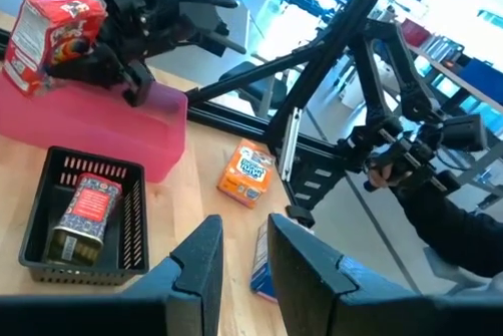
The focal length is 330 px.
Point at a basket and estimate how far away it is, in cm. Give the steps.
Location: (122, 261)
Edges: (79, 283), (105, 158)
Size in pixels = sqrt((105 - 79)**2 + (283 - 158)**2) = 128 px
True size ~ 14.3 cm
Distance = focal length * true size / size in pixels = 330 * 14.3 / 128 = 36.9 cm
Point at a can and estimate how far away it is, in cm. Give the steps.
Location: (75, 246)
Edges: (63, 214), (104, 229)
Size in pixels = sqrt((104 - 63)**2 + (229 - 214)**2) = 44 px
True size ~ 4.0 cm
Distance = focal length * true size / size in pixels = 330 * 4.0 / 44 = 30.0 cm
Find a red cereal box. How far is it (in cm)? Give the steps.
Location: (62, 14)
Edges: (16, 22), (80, 55)
Size in pixels = sqrt((80 - 16)**2 + (55 - 22)**2) = 72 px
True size ~ 7.5 cm
Distance = focal length * true size / size in pixels = 330 * 7.5 / 72 = 34.4 cm
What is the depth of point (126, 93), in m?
0.416
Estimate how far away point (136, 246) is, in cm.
33.7
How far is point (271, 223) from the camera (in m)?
0.100
